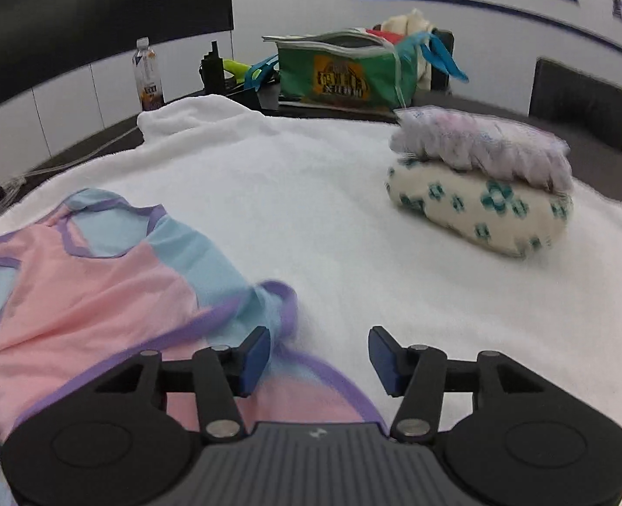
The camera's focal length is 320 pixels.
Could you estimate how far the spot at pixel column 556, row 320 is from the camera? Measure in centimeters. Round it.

19 cm

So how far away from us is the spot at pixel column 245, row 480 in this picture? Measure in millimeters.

42 mm

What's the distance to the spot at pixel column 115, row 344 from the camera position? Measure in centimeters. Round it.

19 cm

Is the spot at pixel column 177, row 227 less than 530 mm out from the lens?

Yes

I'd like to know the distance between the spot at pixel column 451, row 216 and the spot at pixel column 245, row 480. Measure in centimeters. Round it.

26 cm

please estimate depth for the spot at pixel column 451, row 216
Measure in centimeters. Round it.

26 cm

